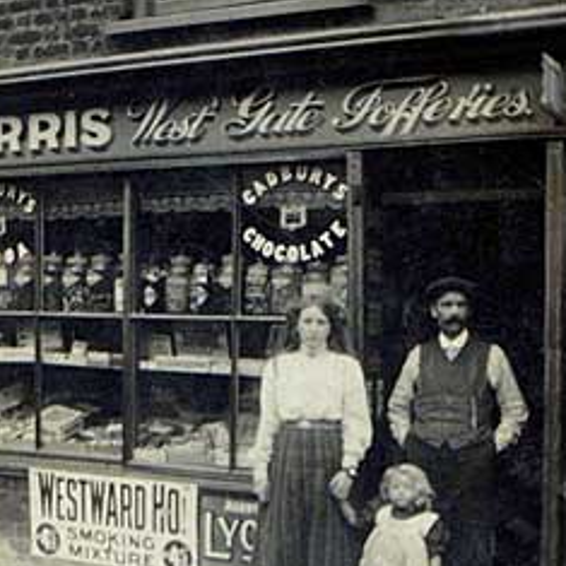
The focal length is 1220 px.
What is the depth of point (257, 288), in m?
6.60
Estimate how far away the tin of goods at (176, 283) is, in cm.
689.8
